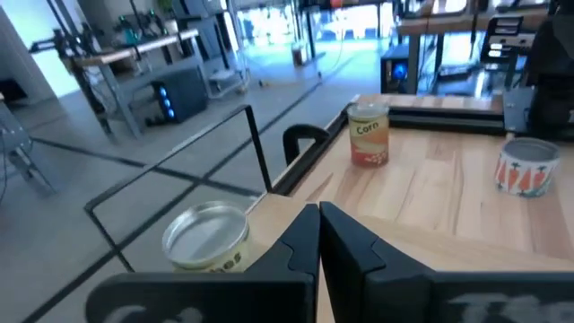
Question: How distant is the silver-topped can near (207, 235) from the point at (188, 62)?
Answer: 3.55 meters

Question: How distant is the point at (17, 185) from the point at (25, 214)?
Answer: 0.68 meters

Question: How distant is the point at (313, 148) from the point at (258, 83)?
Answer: 3.46 meters

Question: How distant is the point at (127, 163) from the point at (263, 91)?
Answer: 1.81 meters

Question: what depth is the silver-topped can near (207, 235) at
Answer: 0.23 meters

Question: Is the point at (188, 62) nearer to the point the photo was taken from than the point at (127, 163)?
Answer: no

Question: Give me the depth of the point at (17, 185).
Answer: 2.68 meters

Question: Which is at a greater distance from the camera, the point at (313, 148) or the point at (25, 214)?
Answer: the point at (25, 214)

